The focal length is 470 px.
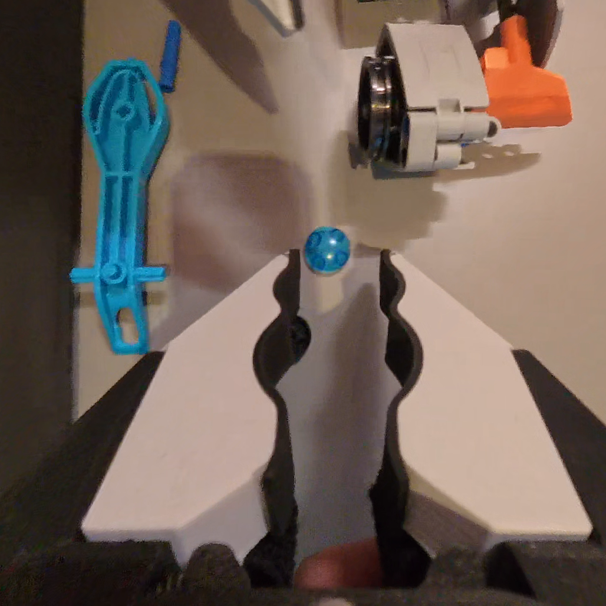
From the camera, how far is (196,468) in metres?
0.072

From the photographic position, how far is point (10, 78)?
15.3cm

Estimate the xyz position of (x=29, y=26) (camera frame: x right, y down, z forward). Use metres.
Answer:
(-0.084, -0.086, 0.156)

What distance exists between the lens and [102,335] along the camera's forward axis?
6.56 inches

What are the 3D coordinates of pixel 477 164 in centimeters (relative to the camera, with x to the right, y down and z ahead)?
(6.5, -5.1, 16.8)

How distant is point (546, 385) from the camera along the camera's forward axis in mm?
82

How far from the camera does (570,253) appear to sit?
16.5cm

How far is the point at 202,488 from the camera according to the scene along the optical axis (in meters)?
0.069

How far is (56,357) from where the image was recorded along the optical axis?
154 mm

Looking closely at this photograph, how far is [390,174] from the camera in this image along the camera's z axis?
0.554 feet

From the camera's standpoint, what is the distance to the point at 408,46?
133 millimetres
